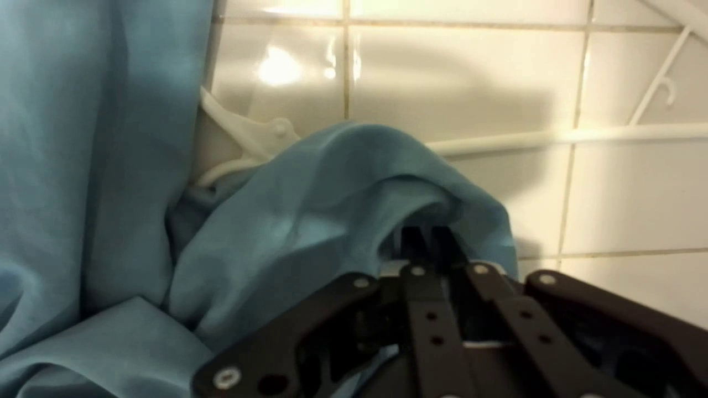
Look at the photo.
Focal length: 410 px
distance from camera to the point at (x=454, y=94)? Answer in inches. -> 7.4
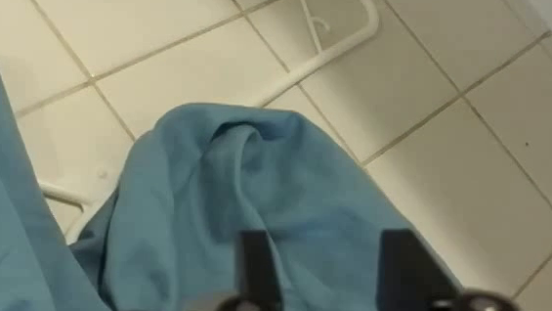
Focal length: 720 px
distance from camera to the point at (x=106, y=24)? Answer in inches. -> 14.6
